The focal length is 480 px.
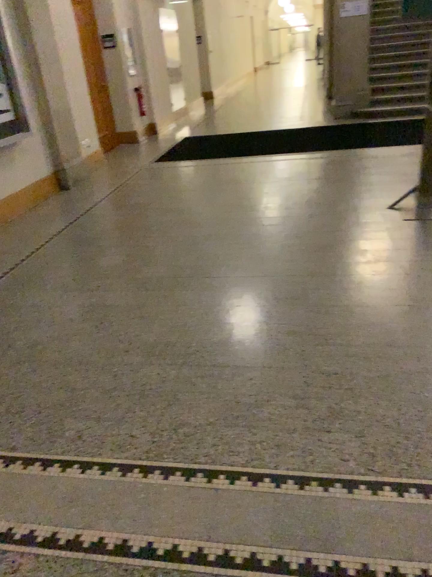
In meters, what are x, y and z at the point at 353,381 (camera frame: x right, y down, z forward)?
(0.61, 0.44, 2.11)

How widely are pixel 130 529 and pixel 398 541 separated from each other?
0.83m

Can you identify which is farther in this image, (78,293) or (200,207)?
(200,207)

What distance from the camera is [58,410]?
212cm

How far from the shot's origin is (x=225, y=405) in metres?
2.05

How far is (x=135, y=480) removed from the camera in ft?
5.68

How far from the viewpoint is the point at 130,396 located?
2162 mm

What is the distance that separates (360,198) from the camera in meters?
4.41

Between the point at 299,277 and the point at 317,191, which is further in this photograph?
the point at 317,191

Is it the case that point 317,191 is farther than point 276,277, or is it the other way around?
point 317,191

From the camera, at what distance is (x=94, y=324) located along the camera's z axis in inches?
110

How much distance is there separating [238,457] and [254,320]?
1.00 meters

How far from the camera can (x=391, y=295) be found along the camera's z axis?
277 centimetres

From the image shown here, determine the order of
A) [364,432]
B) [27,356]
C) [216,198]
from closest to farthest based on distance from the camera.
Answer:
[364,432] → [27,356] → [216,198]

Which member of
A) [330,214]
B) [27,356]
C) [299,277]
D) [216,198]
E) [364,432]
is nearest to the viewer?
[364,432]

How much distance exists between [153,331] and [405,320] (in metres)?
1.36

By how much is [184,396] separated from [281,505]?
2.27 feet

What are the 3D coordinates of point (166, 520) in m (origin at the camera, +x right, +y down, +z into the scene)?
(-0.16, 0.78, 1.56)

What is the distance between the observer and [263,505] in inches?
62.4

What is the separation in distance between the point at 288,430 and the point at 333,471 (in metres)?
0.25

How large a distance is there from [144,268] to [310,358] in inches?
62.6

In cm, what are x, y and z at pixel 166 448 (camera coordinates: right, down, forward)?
(-19, 65, 185)

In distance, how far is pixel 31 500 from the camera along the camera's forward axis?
1684mm
